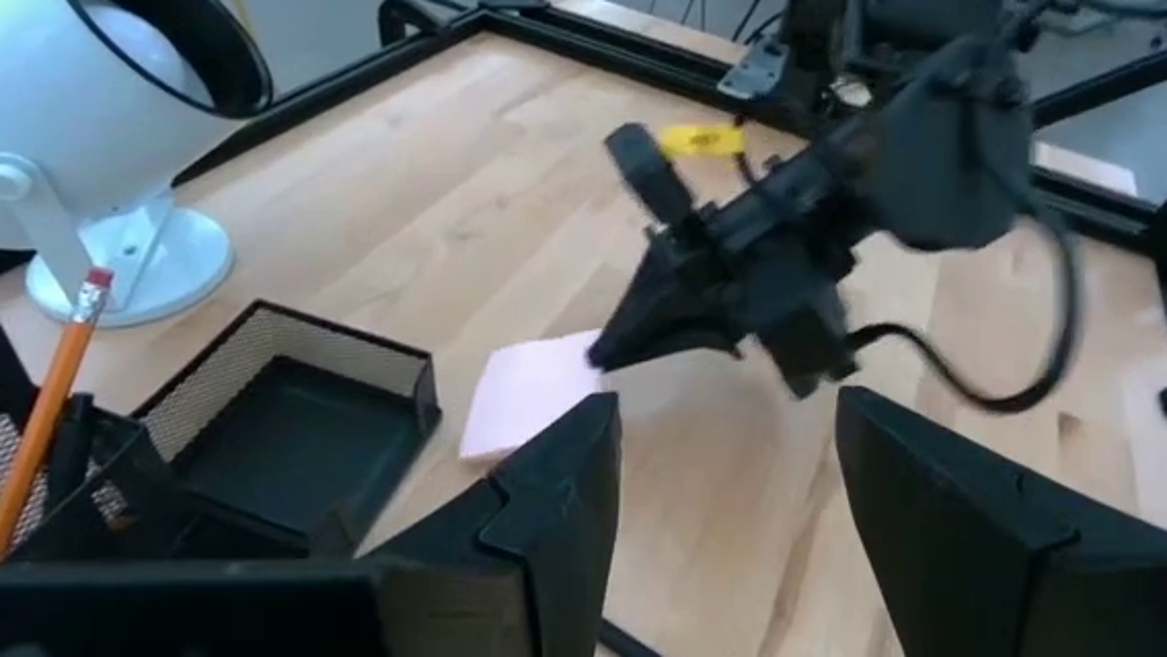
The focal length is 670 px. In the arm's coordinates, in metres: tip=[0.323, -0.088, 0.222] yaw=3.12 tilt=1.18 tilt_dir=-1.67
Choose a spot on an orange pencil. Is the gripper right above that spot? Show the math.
Orange pencil: pixel (74, 337)
Spot straight below the gripper: below the image
Offset right in the image ≈ -0.195 m
Offset up in the image ≈ 0.088 m
Image right, in the arm's axes = (cos(yaw), sin(yaw)) = (cos(3.12), sin(3.12)) = (-1.000, 0.022)
Image up, in the arm's axes = (-sin(yaw), cos(yaw)) = (-0.022, -1.000)
Move = offset right · image right + offset up · image up = -0.195 · (-1.000, 0.022) + 0.088 · (-0.022, -1.000) = (0.193, -0.092) m
New position = tip + move = (0.323, -0.088) + (0.193, -0.092) = (0.516, -0.180) m
Distance to move = √(0.193² + (-0.092)²) = 0.214 m
Lined up (within 0.02 m)? 0.214 ≥ 0.02, so no
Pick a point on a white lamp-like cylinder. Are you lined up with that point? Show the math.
White lamp-like cylinder: pixel (134, 72)
Spot straight below the gripper: below the image
Offset right in the image ≈ -0.234 m
Offset up in the image ≈ 0.211 m
Image right, in the arm's axes = (cos(yaw), sin(yaw)) = (cos(3.12), sin(3.12)) = (-1.000, 0.022)
Image up, in the arm's axes = (-sin(yaw), cos(yaw)) = (-0.022, -1.000)
Move = offset right · image right + offset up · image up = -0.234 · (-1.000, 0.022) + 0.211 · (-0.022, -1.000) = (0.229, -0.216) m
New position = tip + move = (0.323, -0.088) + (0.229, -0.216) = (0.552, -0.304) m
Distance to move = √(0.229² + (-0.216)²) = 0.315 m
Lined up (within 0.02 m)? 0.315 ≥ 0.02, so no
